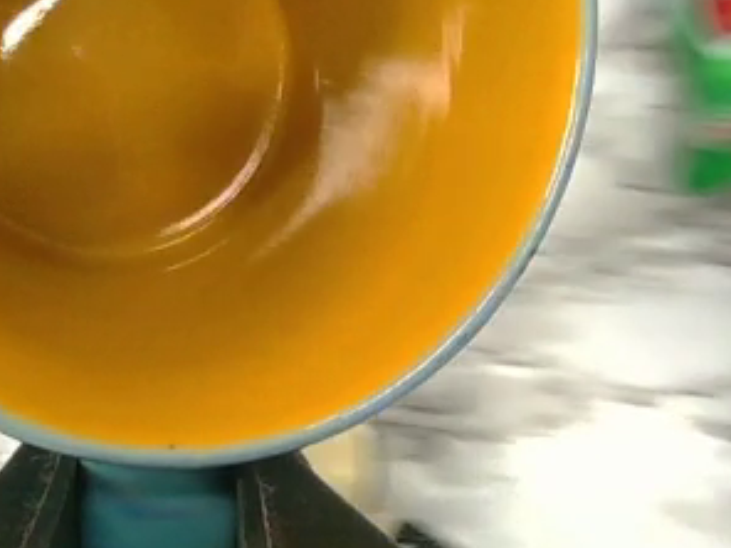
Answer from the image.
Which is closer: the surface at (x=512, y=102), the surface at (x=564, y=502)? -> The surface at (x=512, y=102) is in front.
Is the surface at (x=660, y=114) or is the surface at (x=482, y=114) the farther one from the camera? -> The surface at (x=660, y=114) is further away.
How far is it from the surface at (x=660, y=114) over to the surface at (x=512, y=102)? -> Straight line: 14.6 in.
